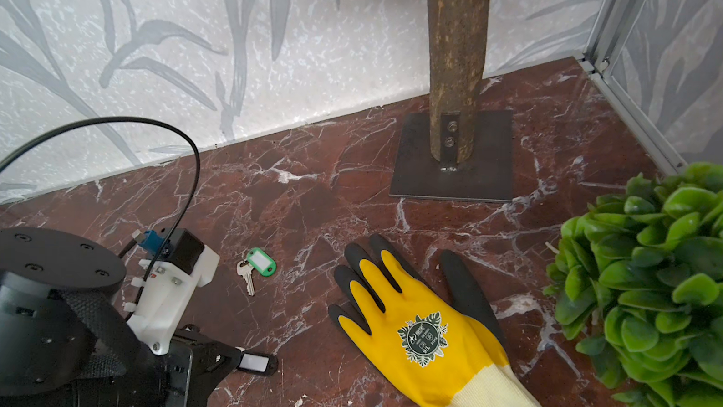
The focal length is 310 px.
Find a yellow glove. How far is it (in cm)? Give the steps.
Pixel: (424, 332)
Opposite edges: (412, 400), (496, 322)
Span in pixels = √((496 - 412)² + (400 - 322)²) = 115 px
Actual span ≈ 10.0 cm
Distance from the camera = focal length · actual span / span in pixels = 310 · 10.0 / 115 = 27.0 cm
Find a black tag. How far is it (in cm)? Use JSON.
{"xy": [255, 362], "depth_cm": 32.3}
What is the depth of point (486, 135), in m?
0.404
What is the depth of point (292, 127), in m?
0.521
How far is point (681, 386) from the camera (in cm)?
16.2
